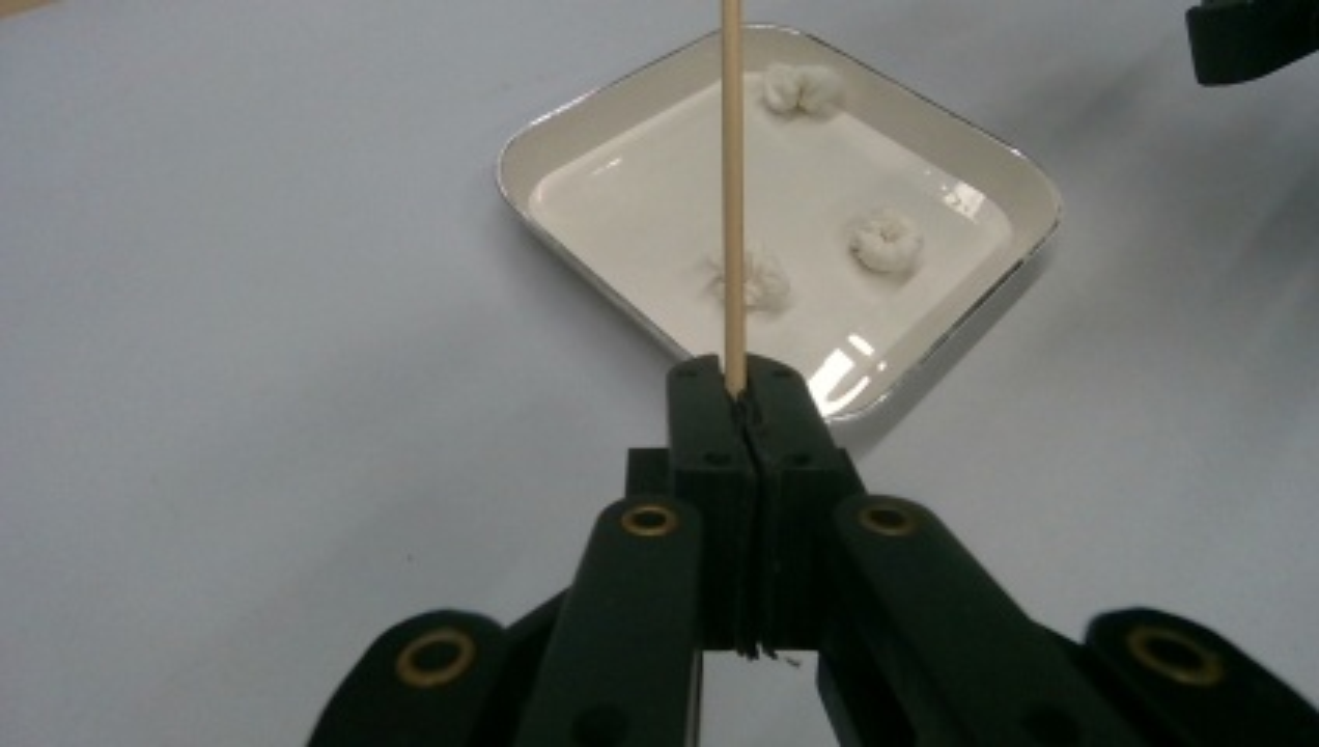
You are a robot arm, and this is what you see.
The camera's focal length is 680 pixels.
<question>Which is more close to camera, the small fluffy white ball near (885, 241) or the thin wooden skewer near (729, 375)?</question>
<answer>The thin wooden skewer.</answer>
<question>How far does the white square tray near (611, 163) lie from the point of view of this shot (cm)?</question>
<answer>24.9 cm.</answer>
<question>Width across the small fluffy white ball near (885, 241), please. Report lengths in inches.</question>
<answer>0.9 in.</answer>
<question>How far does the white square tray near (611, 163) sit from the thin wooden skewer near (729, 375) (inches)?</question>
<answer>6.6 in.</answer>
